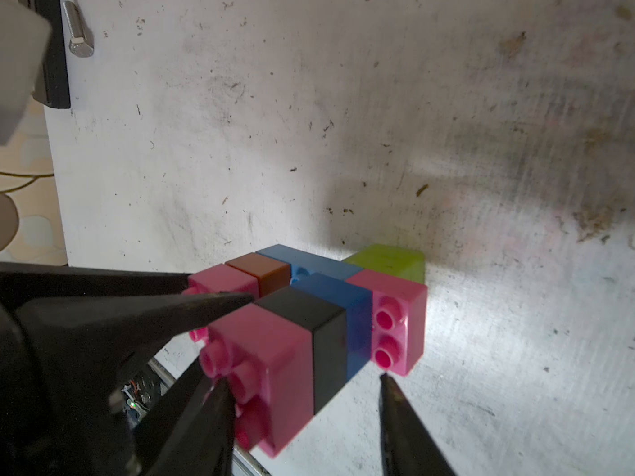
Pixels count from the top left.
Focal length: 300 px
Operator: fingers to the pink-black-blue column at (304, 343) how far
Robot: The pink-black-blue column at (304, 343) is 1.5 cm away.
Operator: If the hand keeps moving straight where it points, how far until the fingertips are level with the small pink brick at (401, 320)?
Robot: It's 3.1 cm.
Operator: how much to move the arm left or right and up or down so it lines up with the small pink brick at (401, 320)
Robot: Correction is 3.6 cm to the right and 0.0 cm up.
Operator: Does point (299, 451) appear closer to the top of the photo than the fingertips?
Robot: No.
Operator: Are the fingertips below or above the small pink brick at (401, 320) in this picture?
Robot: The fingertips appear below the small pink brick at (401, 320) in the picture.
